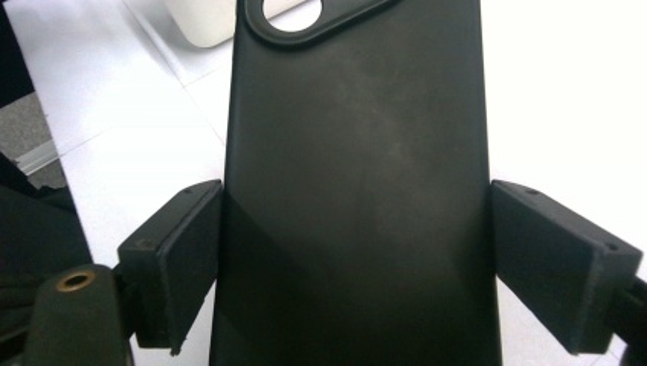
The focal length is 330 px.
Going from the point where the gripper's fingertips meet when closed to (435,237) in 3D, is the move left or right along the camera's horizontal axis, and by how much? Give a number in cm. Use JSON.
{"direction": "right", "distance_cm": 1.9}

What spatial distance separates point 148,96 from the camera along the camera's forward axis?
0.272 metres

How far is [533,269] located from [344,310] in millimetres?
43

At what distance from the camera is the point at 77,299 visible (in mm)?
49

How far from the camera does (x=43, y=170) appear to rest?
1.148 m

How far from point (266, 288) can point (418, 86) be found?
6.4 centimetres

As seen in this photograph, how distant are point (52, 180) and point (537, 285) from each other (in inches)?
56.24

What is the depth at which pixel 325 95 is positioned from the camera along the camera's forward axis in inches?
3.33

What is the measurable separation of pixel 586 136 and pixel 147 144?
0.996 ft

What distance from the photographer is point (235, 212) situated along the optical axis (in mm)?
83

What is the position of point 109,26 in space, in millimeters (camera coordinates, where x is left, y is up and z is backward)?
(210, 153, -323)

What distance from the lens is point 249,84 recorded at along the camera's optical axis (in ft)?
0.278

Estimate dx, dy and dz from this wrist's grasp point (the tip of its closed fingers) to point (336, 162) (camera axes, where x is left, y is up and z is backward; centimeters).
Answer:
(0.5, 1.2, 3.0)

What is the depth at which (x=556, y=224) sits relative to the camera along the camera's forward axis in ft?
0.214

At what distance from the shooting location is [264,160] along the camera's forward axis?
83 millimetres

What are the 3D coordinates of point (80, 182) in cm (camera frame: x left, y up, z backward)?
(17.6, 0.0, -23.9)

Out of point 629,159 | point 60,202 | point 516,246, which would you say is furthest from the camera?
point 60,202

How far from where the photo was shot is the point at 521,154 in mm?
210

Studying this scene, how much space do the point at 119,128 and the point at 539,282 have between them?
0.939ft

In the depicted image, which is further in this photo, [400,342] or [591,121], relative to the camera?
[591,121]

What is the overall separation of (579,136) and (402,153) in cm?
19.5

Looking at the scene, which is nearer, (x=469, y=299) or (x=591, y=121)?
(x=469, y=299)

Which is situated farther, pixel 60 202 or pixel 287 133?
pixel 60 202

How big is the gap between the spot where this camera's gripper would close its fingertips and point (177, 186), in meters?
0.158

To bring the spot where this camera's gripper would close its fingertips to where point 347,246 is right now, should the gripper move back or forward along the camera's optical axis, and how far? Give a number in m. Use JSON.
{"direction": "back", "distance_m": 0.032}

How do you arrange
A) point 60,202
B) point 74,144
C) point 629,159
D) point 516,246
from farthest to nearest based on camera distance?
point 60,202 → point 74,144 → point 629,159 → point 516,246

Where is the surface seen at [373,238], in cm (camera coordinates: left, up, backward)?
(-1.2, -1.4, -8.1)
